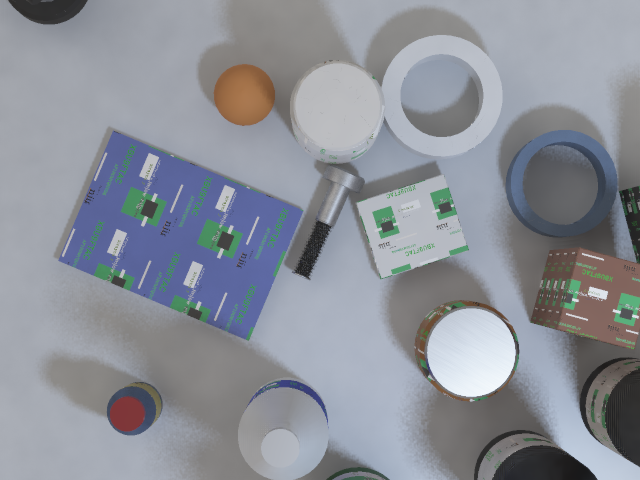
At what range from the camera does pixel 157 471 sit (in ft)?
5.775

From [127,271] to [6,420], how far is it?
0.591 ft

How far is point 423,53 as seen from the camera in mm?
1719

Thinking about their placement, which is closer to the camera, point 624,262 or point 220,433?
point 624,262

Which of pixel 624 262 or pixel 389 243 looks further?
pixel 389 243

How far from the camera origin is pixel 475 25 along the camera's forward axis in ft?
5.799

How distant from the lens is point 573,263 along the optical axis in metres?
1.571

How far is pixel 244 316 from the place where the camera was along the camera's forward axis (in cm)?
175.3

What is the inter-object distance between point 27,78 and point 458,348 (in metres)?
0.481

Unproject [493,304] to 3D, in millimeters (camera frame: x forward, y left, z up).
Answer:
(1763, -162, -60)

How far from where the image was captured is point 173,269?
1754mm

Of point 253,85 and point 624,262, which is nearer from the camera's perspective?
point 624,262

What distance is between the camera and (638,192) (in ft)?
5.457

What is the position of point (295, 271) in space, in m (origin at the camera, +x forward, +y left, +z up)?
(1.744, 0.023, -0.029)

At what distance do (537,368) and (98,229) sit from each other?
430 millimetres

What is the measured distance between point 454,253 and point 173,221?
0.263m

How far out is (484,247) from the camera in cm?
176.4
